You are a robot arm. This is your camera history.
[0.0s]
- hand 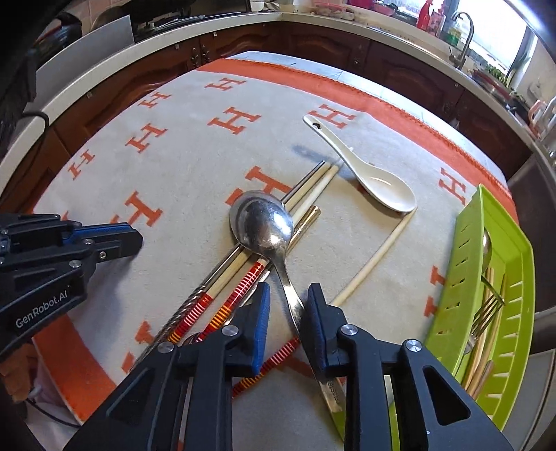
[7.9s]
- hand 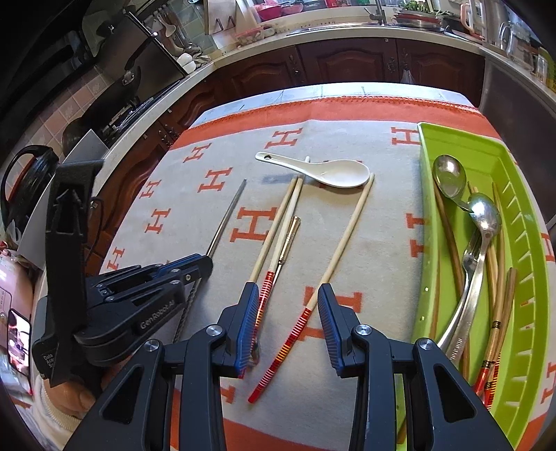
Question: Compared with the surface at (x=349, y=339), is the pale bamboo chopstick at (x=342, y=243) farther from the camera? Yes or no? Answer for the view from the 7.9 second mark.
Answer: yes

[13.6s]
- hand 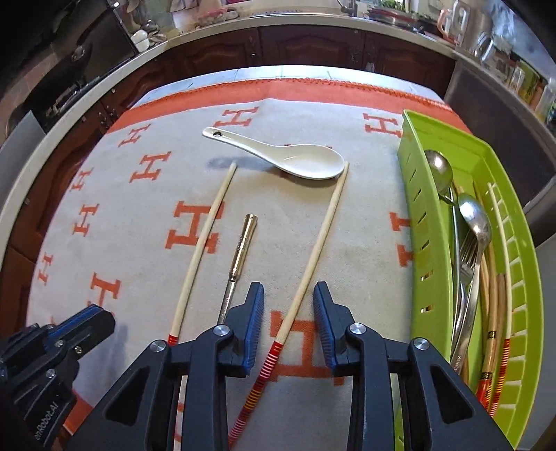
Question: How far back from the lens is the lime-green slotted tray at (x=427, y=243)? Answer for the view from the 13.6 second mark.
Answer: The lime-green slotted tray at (x=427, y=243) has a depth from the camera of 112 mm.

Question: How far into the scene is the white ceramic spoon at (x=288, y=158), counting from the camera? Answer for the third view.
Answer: The white ceramic spoon at (x=288, y=158) has a depth from the camera of 170 mm.

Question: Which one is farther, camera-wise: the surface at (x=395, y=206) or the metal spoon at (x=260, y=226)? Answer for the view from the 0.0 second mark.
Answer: Comparing how far the surface at (x=395, y=206) and the metal spoon at (x=260, y=226) are from the camera, the farther is the surface at (x=395, y=206).

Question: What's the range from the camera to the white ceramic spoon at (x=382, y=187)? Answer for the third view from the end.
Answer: In camera coordinates, the white ceramic spoon at (x=382, y=187) has a depth of 169 mm.

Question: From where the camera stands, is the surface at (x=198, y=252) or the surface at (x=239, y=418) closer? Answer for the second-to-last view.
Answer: Comparing how far the surface at (x=198, y=252) and the surface at (x=239, y=418) are from the camera, the nearer is the surface at (x=239, y=418).

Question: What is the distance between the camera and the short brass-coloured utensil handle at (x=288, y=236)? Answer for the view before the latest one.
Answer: The range from the camera to the short brass-coloured utensil handle at (x=288, y=236) is 194 mm.

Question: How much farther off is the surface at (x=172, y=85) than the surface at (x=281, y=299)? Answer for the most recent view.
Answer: How much farther the surface at (x=172, y=85) is than the surface at (x=281, y=299) from the camera: 207 mm.

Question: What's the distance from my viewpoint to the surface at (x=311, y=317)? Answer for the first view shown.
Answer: The depth of the surface at (x=311, y=317) is 92 mm.

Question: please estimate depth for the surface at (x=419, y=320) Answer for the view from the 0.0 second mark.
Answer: The camera sees the surface at (x=419, y=320) at a depth of 127 mm.

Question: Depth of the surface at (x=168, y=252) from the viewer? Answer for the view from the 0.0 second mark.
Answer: The distance between the camera and the surface at (x=168, y=252) comes out to 134 mm.

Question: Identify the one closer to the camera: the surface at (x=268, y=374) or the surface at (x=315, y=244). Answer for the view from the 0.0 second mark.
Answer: Of the two, the surface at (x=268, y=374) and the surface at (x=315, y=244), the one nearest the camera is the surface at (x=268, y=374).

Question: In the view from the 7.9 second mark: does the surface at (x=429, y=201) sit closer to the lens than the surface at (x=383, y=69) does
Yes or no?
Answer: yes

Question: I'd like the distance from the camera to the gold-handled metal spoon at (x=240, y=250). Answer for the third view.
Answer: Relative to the camera, the gold-handled metal spoon at (x=240, y=250) sits at a depth of 138 mm.

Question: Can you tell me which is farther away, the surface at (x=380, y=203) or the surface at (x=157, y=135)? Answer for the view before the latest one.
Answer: As for the surface at (x=380, y=203) and the surface at (x=157, y=135), the farther away is the surface at (x=157, y=135).

